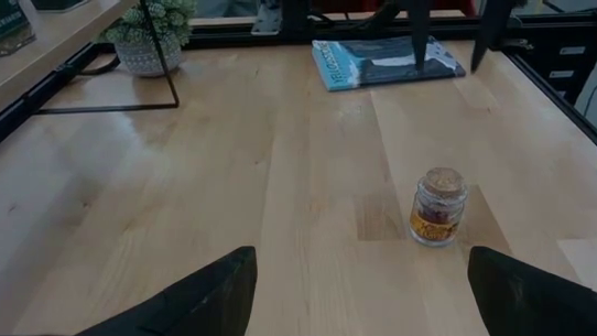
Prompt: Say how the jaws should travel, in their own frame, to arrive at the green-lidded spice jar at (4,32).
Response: left 0.243 m; up 0.083 m; forward 0.181 m

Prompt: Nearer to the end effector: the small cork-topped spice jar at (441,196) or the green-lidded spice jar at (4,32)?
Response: the small cork-topped spice jar

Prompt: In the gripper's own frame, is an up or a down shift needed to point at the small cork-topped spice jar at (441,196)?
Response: down

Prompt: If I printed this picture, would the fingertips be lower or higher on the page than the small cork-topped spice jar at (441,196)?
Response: lower

